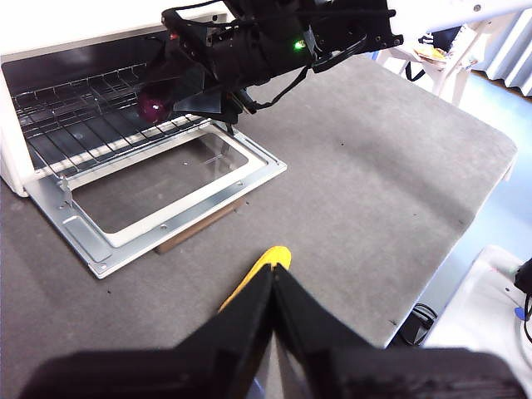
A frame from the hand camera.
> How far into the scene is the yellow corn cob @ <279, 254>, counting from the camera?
17.6 inches
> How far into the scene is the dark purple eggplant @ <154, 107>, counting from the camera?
19.2 inches
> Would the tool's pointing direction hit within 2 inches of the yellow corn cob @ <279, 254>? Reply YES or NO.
NO
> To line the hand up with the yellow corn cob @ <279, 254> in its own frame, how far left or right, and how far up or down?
right 0.3 inches and down 5.7 inches
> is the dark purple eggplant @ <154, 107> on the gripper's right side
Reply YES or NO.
NO
